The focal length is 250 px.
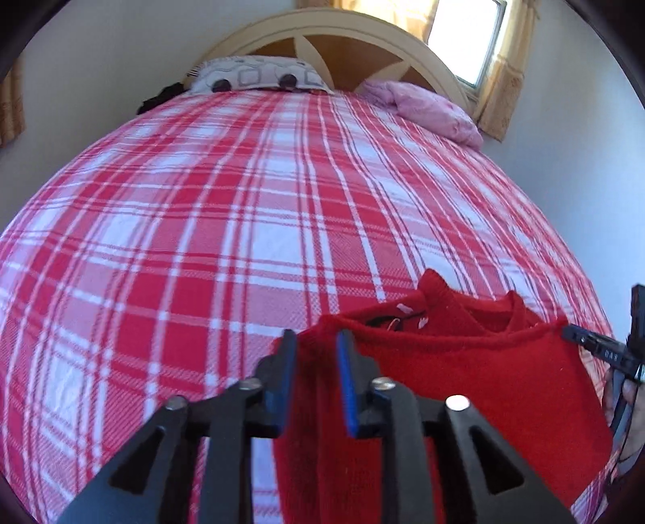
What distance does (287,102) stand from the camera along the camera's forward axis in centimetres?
64.9

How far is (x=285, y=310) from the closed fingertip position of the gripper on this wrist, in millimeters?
48

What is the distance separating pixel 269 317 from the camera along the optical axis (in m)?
0.17

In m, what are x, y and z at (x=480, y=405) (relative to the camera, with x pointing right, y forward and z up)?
(0.118, 0.128, -0.094)

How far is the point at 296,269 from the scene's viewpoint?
0.20 metres

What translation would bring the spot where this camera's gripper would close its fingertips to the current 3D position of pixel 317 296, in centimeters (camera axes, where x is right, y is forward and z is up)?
(0.2, 5.5, 1.8)

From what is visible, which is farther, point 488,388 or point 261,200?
point 261,200

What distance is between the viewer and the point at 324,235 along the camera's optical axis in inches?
9.04

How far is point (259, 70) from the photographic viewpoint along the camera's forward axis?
0.72 meters

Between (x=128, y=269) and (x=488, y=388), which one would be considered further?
(x=128, y=269)

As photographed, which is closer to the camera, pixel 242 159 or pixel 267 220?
pixel 267 220

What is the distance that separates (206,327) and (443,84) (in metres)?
1.70

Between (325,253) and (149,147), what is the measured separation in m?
0.39

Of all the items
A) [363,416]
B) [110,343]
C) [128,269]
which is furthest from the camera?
[128,269]

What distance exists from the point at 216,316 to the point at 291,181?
197 mm

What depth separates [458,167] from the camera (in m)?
0.55

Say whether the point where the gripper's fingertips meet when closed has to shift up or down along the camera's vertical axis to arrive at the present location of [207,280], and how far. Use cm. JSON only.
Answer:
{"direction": "up", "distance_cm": 3.1}

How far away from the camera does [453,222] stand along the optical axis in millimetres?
323

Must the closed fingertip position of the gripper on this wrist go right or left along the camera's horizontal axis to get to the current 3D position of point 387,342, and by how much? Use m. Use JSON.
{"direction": "right", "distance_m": 0.046}

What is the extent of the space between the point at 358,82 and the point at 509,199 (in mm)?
1091

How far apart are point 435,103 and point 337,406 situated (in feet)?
4.12

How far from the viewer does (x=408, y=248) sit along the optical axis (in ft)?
0.81

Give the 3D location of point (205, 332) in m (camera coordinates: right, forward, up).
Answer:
(-0.074, 0.151, -0.039)

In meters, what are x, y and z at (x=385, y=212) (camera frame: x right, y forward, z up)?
(0.084, 0.283, 0.075)

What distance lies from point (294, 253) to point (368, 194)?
0.16m

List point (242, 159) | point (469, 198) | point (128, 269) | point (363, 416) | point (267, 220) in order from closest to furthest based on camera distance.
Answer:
point (363, 416) < point (128, 269) < point (267, 220) < point (242, 159) < point (469, 198)

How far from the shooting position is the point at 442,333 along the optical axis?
0.18 m
